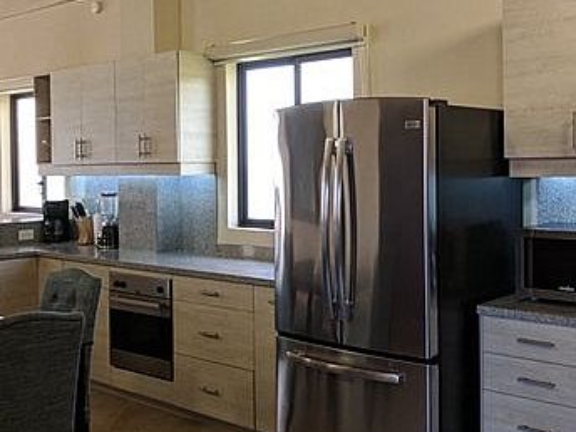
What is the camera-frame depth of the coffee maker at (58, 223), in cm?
574.2
